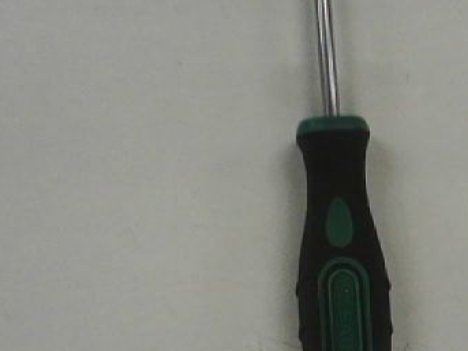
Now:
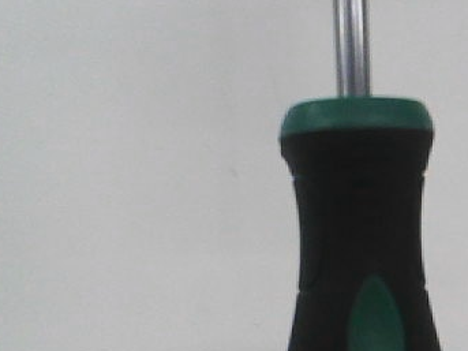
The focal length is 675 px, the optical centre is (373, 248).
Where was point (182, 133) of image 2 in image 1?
[114, 9]
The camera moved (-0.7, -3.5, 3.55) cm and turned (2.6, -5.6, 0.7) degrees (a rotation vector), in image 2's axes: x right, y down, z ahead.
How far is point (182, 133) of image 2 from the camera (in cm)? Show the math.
Same point in image 1: (114, 9)
Lens distortion: small
With the camera's turn undone = (114, 9) rotated by (-2.6, 5.6, -0.7) degrees = (188, 53)
Parallax in y = 53 − 133 = -80 px
Pixels from centre = 53 − 248 = -195 px
Depth = (focal length × move down − pixels from centre × move ahead) ÷ parallax = (675 × (-3.5) − (-195) × 3.55) ÷ (-80) = (-2362.5 − (-692.25)) ÷ (-80) = -1670.25 ÷ (-80) = 20.9 cm
